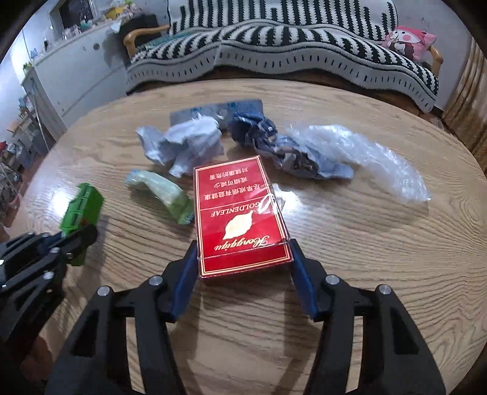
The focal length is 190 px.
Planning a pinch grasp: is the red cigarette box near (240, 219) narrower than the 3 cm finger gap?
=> No
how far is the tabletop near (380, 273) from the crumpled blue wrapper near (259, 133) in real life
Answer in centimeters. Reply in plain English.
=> Straight-line distance, the crumpled blue wrapper near (259, 133) to the tabletop near (380, 273): 15.3 cm.
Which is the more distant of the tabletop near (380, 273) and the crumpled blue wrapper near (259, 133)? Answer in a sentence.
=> Of the tabletop near (380, 273) and the crumpled blue wrapper near (259, 133), the camera is farther from the crumpled blue wrapper.
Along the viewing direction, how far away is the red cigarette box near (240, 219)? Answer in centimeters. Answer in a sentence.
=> Relative to the camera, the red cigarette box near (240, 219) sits at a depth of 11.7 cm.
